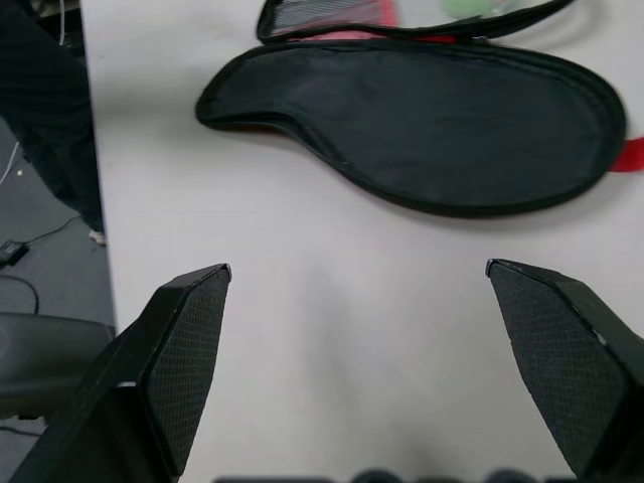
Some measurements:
The photo places pixel (413, 224) at a depth of 20.8cm.
The photo places pixel (444, 41) at a depth of 28.7cm.
The photo places pixel (586, 452) at a depth of 6.6cm.
The photo places pixel (586, 461) at a depth of 6.6cm.
The photo places pixel (165, 333) at a depth of 6.6cm.
The photo places pixel (466, 224) at a depth of 20.2cm.
The estimated depth of pixel (410, 146) from the camera is 23.4cm.
